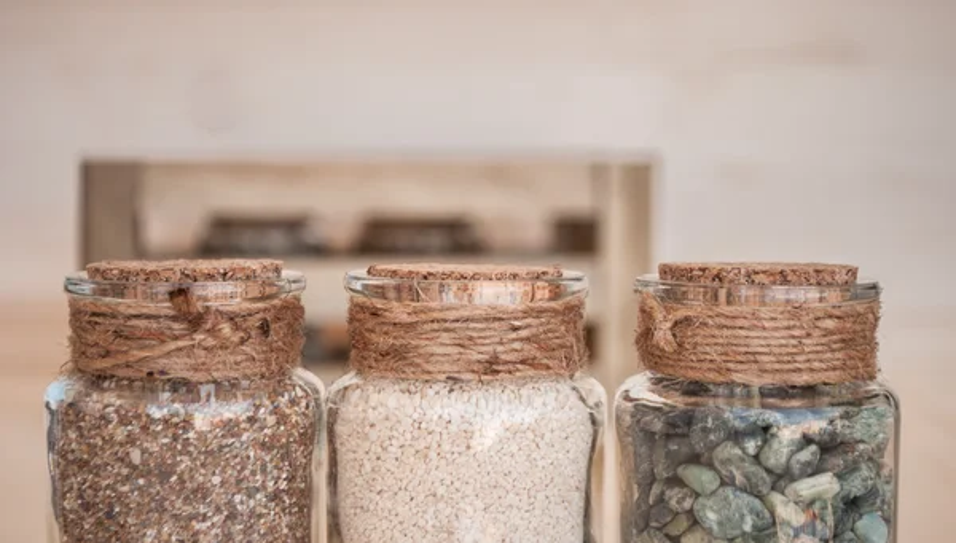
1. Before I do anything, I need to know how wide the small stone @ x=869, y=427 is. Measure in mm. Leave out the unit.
10
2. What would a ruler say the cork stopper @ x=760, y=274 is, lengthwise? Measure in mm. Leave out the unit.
43
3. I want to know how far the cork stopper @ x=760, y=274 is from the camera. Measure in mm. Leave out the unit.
310
